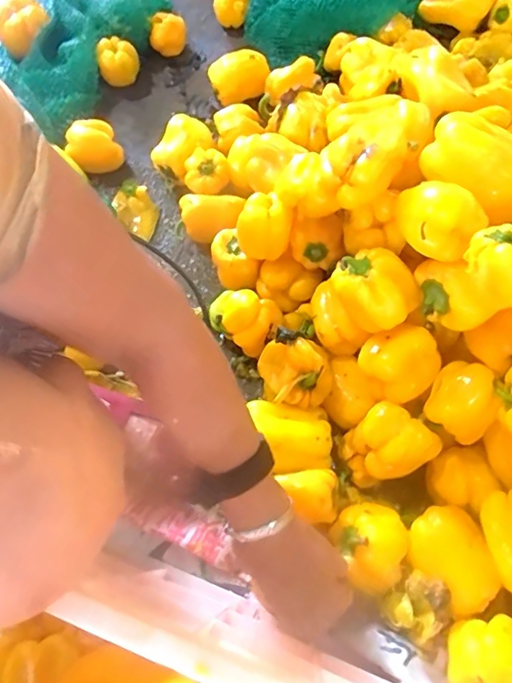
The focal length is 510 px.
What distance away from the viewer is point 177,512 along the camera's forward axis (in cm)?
56.8

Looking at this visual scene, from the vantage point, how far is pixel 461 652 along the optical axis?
1.489 ft

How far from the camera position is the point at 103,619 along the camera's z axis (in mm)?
279

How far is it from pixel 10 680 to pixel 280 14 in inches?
36.83

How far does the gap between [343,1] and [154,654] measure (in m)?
0.90

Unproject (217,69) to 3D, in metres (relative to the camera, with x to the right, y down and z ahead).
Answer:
(-0.060, -0.429, 0.814)

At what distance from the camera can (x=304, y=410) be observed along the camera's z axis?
582mm

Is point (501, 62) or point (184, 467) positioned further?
point (501, 62)

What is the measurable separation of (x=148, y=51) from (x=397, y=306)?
26.58 inches

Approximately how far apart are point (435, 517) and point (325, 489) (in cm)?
11.2

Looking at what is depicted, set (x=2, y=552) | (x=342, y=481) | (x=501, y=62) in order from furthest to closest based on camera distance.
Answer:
(x=501, y=62) > (x=342, y=481) > (x=2, y=552)

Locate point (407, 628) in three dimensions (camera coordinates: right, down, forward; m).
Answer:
(0.141, 0.266, 0.472)

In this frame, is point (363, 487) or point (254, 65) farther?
point (254, 65)

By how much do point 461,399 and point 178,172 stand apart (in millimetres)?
488

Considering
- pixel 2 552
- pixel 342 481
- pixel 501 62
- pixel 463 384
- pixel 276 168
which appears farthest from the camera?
pixel 501 62

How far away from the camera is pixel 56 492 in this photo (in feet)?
0.65

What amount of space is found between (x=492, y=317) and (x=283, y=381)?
0.743 feet

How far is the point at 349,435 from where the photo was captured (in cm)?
57.4

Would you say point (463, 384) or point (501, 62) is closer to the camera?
point (463, 384)

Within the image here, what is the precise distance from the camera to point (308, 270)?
2.090 ft

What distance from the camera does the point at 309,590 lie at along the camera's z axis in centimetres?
46.4

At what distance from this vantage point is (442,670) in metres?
0.47

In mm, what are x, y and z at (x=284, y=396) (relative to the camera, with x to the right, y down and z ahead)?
(33, 63, 582)
